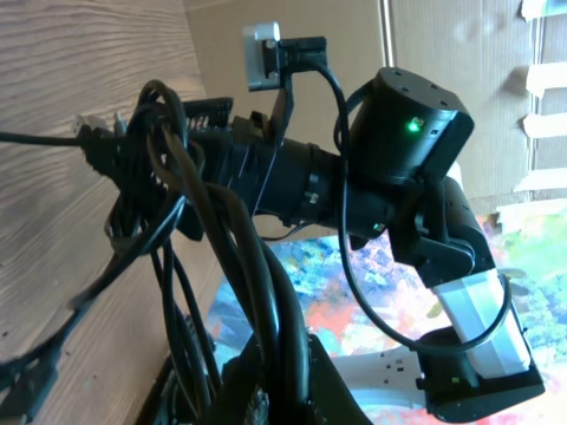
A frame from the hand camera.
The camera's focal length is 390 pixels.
Q: From where this photo was taken, how far away is pixel <553, 191>? (in cm) Tell me briefly.
A: The camera depth at pixel <553, 191> is 91.0 centimetres.
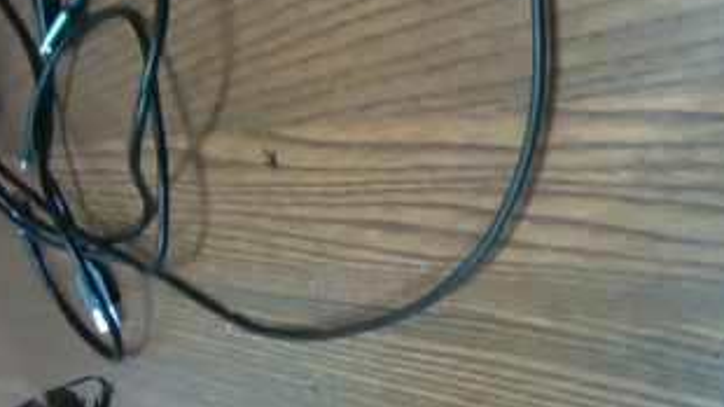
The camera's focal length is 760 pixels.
Q: From where this photo was taken, how far away is pixel <374, 361>? (in cm) Tell me briefly.
A: The camera depth at pixel <374, 361> is 31.5 centimetres.
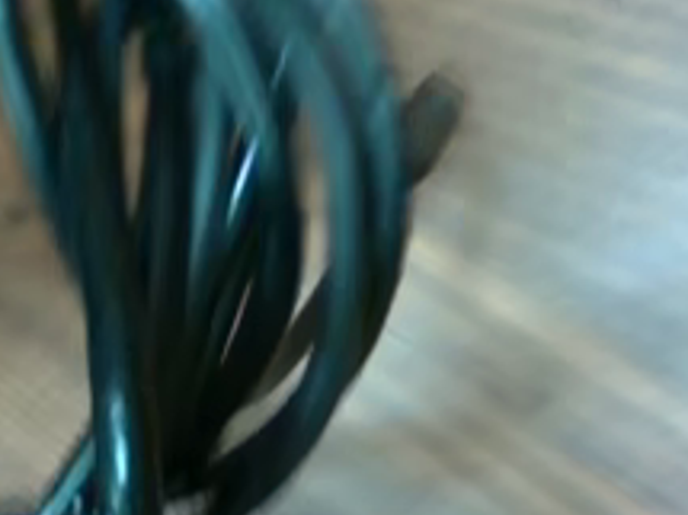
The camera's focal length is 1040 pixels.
Q: From where this photo was taken, how far away is pixel <411, 279>? (in cm) Tell me briefly.
A: The camera depth at pixel <411, 279> is 26.8 centimetres.
